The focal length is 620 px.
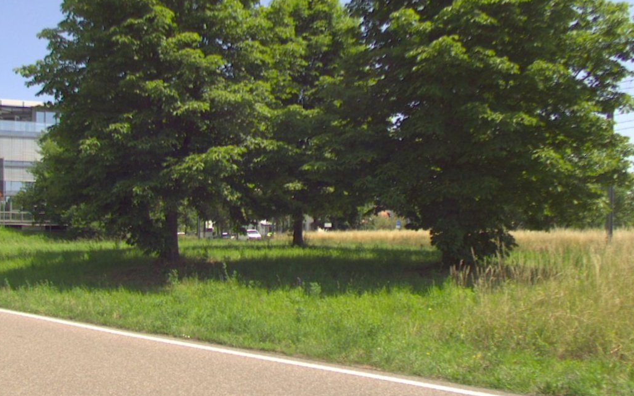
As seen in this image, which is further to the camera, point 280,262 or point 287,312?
point 280,262

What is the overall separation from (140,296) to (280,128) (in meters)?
5.46

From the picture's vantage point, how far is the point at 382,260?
64.7ft

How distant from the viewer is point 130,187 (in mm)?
13570

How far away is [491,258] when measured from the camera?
15458 millimetres

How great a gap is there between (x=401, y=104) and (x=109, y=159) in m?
7.10

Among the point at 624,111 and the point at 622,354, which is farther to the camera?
the point at 624,111

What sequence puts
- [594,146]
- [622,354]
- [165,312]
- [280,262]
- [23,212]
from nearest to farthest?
1. [622,354]
2. [165,312]
3. [594,146]
4. [280,262]
5. [23,212]

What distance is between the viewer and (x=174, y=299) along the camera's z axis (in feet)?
38.6

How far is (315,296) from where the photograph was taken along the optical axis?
10699 millimetres

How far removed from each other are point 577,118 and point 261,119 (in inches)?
267

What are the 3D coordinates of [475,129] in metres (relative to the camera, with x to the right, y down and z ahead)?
(3.04, -1.31, 13.19)

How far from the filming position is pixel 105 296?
12.0m

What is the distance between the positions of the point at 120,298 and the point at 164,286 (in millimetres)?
1746

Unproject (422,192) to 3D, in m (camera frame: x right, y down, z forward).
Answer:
(2.57, -0.11, 16.36)

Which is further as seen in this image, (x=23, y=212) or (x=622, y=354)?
(x=23, y=212)

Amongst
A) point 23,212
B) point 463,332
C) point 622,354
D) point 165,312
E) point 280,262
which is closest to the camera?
point 622,354

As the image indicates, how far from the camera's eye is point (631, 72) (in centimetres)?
1393

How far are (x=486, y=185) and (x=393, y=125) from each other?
2349 mm

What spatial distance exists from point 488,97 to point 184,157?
7.00 meters

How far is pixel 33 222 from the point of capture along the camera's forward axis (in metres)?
65.9

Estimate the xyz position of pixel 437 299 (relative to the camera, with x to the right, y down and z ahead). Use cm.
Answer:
(209, 178, 1160)

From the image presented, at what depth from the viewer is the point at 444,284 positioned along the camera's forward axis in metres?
12.7
